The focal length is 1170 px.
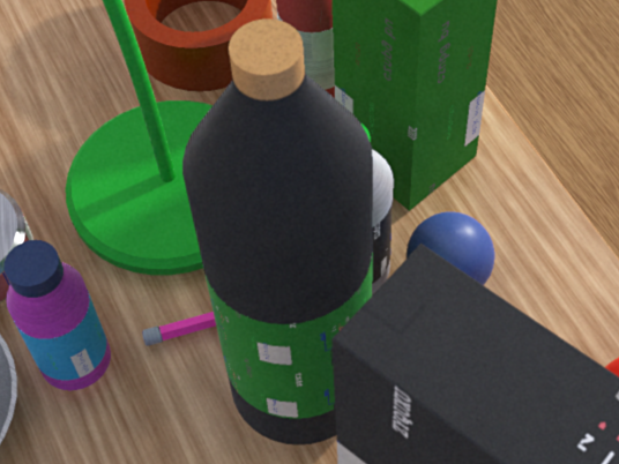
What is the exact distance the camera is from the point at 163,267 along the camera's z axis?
0.769m

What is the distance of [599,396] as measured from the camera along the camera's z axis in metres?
0.424

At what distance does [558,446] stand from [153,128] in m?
0.411

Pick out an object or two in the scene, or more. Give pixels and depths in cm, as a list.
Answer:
- bottle (281, 231): 51.5 cm
- box (415, 53): 66.7 cm

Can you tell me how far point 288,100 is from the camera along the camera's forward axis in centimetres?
48.4

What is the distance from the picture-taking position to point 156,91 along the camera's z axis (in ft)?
2.845

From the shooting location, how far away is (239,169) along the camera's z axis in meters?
0.504

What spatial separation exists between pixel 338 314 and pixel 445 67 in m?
0.189

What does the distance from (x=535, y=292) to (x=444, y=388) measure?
0.349 metres

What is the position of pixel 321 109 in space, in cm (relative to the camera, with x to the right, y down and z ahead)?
(0.5, -5.3, 50.3)

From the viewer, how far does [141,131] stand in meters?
0.825

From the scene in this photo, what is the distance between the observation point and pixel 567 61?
1.707 meters

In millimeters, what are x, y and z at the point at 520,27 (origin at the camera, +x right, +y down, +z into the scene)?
(316, -308, 1747)

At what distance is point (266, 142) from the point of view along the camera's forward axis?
49.4 centimetres
